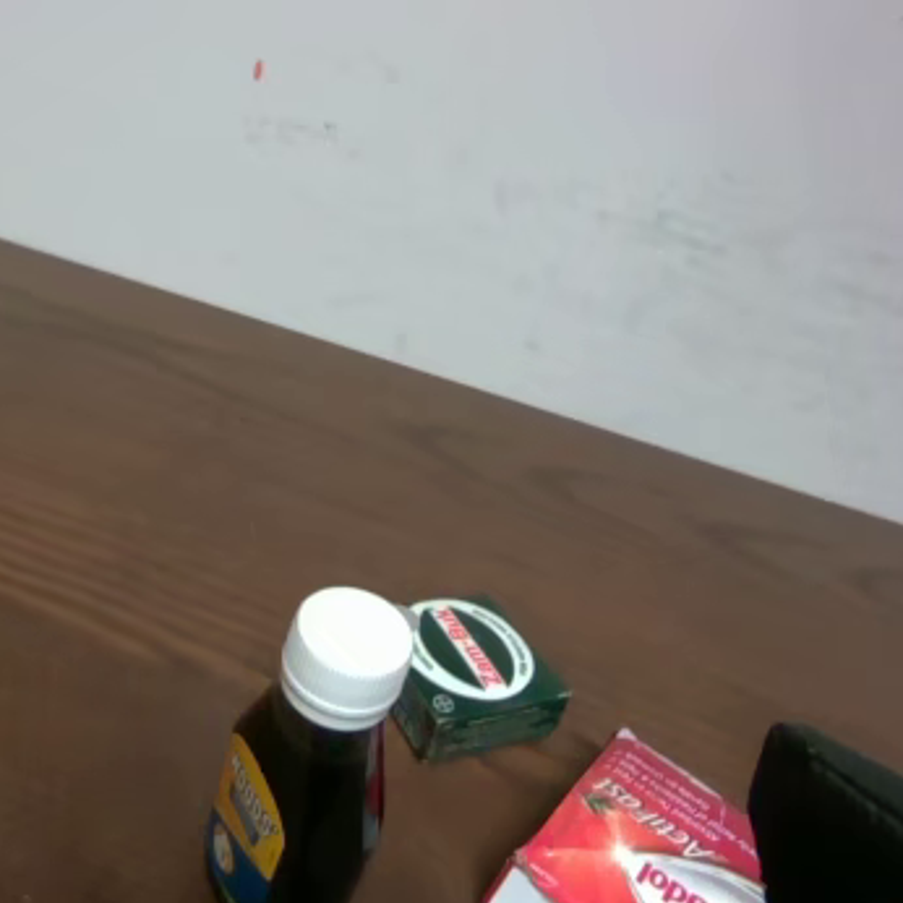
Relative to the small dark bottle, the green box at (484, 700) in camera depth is farther.
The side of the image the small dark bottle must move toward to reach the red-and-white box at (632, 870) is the right.
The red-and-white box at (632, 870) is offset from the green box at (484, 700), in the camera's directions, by 35 millimetres right, 36 millimetres down and 59 millimetres back.
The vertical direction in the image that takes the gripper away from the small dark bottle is up.
